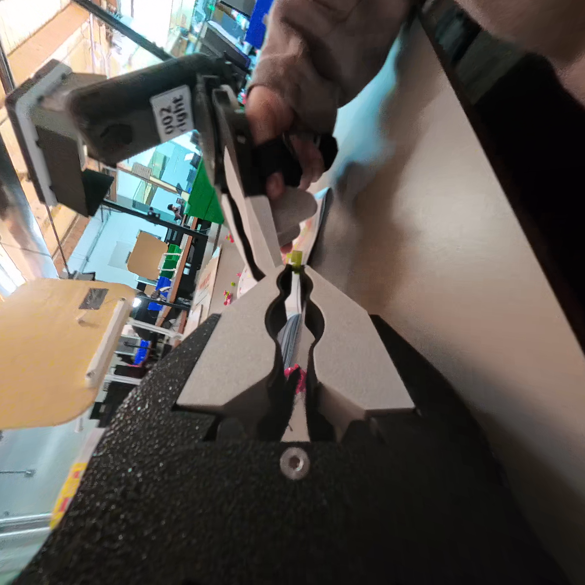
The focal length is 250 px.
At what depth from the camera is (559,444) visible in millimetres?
74

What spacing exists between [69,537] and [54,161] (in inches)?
30.08

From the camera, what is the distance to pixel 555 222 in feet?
0.308

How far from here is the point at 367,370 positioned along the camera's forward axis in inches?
2.90

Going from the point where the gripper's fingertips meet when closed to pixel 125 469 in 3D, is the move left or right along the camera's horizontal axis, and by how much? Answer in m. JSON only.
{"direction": "left", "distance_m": 0.035}

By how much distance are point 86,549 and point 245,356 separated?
47 mm

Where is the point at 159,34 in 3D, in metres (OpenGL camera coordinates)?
(-2.514, 4.886, -4.650)

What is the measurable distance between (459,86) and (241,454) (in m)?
0.217

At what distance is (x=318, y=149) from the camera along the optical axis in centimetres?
21.8

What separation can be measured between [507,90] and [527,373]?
151 millimetres

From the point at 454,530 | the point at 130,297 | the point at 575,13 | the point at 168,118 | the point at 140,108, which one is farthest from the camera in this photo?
the point at 130,297

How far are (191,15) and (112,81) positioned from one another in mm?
7084

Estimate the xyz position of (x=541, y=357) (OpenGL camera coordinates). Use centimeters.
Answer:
(8.4, -2.2, -8.2)

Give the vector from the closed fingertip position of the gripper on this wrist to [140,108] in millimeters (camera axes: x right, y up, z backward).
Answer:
(-104, 110, -15)

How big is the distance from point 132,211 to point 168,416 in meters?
0.917

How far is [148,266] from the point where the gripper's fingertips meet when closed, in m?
2.128

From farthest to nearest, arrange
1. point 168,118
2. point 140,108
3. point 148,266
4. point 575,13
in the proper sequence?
point 148,266 > point 168,118 > point 140,108 > point 575,13

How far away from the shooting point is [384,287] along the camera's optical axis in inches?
5.77

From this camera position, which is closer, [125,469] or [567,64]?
[125,469]

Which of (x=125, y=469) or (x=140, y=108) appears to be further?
(x=140, y=108)

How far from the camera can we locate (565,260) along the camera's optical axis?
0.087 m

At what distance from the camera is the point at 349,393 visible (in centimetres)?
6.7

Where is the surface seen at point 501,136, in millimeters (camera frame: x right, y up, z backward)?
(108, 81, -127)

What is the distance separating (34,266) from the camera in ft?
13.072

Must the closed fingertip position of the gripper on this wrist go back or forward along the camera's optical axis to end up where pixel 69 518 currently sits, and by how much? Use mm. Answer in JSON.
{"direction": "back", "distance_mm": 107}

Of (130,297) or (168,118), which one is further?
(130,297)

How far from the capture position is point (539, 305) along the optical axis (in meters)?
0.086
